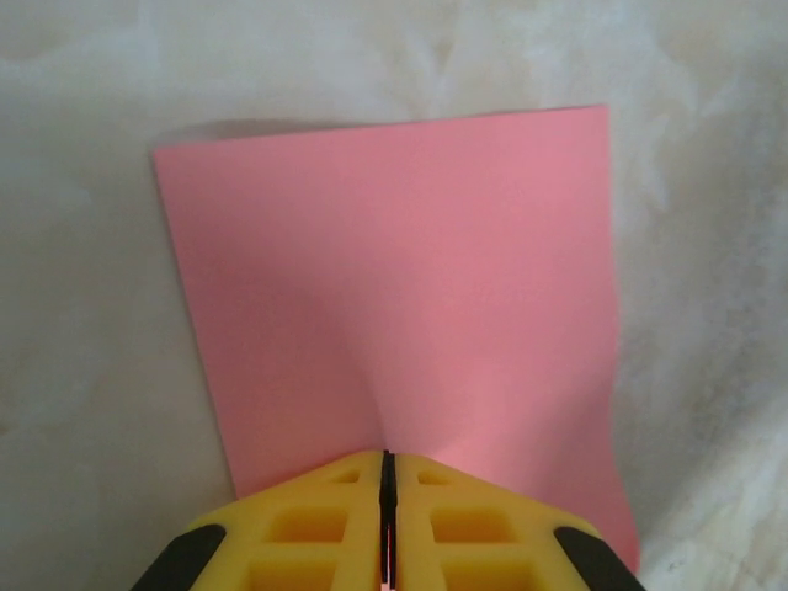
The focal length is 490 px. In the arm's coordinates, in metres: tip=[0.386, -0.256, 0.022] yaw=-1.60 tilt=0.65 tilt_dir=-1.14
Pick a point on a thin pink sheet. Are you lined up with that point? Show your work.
Thin pink sheet: pixel (394, 270)
Going straight down, the gripper lands at: (381, 469)
Offset right in the picture ≈ 0.001 m
Offset up in the picture ≈ 0.039 m
Picture right, in the arm's axes = (cos(yaw), sin(yaw)) = (cos(-1.60), sin(-1.60)) = (-0.029, -1.000)
Picture up, in the arm's axes = (-sin(yaw), cos(yaw)) = (1.000, -0.029)
Move = offset right × picture right + offset up × picture up = 0.001 × (-0.029, -1.000) + 0.039 × (1.000, -0.029) = (0.039, -0.002) m
New position = tip + move = (0.386, -0.256) + (0.039, -0.002) = (0.425, -0.258) m
Distance to move = √(0.039² + (-0.002)²) = 0.039 m
Lined up (within 0.02 m)? 0.039 ≥ 0.02, so no
